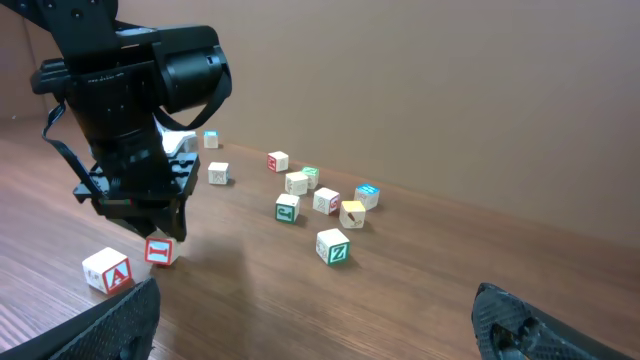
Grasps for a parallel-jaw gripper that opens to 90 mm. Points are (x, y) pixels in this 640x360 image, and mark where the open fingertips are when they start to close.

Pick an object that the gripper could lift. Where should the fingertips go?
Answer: [[311, 257], [353, 250]]

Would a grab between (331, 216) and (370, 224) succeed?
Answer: Yes

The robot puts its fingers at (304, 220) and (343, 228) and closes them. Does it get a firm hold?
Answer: No

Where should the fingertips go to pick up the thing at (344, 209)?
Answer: [[334, 219], [368, 221]]

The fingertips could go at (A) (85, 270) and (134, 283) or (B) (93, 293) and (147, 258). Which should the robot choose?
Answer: A

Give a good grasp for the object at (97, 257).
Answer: [[85, 298], [135, 261]]

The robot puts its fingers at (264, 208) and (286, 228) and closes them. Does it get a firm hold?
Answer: No

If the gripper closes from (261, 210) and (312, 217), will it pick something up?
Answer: Yes

